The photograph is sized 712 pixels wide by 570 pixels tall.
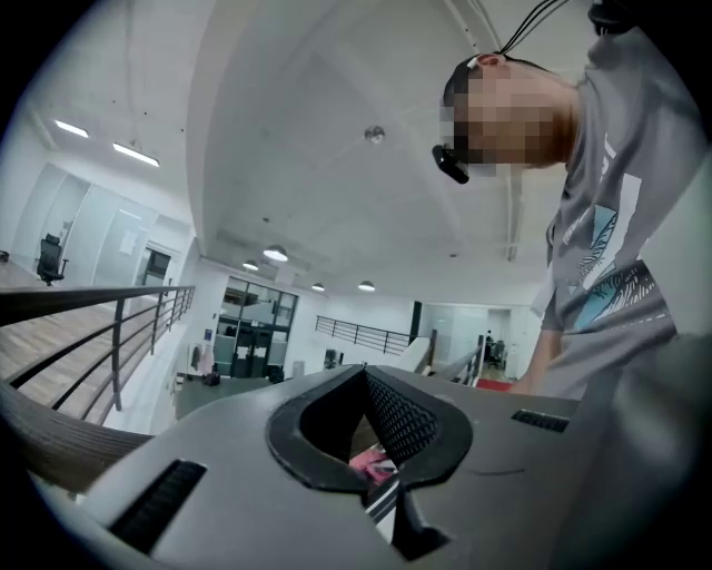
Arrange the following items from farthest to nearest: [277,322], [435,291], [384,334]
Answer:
[277,322], [384,334], [435,291]

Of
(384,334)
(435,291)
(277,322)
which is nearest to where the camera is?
(435,291)

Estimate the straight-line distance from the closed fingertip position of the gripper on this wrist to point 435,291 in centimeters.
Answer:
579.5

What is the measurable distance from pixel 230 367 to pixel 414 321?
27.734 feet

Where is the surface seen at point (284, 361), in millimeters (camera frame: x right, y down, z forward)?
(-4120, 4207, 8174)

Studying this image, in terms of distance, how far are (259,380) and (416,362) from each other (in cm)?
753.6

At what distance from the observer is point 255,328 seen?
285.99 inches

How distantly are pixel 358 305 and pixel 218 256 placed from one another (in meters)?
6.58

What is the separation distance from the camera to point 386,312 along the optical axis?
22.679 ft

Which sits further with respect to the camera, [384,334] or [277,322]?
[277,322]

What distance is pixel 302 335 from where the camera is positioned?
29.094ft

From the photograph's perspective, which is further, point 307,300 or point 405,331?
point 307,300

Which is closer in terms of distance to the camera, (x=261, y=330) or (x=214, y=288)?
(x=214, y=288)

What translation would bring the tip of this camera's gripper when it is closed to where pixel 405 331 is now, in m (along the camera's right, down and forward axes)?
(1.726, 1.795, 6.153)

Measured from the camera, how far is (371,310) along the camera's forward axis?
7398 millimetres

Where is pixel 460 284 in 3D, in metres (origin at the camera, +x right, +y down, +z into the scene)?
(3.132, 0.031, 4.871)

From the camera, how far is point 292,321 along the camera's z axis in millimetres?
8683

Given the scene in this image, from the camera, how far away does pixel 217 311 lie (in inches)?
228.77

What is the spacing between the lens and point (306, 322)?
9.11 metres

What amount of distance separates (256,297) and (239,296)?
2.632ft

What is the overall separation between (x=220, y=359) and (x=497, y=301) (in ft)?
35.78

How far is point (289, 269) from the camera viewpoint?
21.313ft

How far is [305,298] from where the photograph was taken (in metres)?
9.13

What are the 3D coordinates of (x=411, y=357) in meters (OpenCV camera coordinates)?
(1.330, 1.969, 4.139)

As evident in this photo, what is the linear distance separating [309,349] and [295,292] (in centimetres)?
339.2

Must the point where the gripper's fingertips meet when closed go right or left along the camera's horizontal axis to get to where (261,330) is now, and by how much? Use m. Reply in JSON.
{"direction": "left", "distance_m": 4.901}
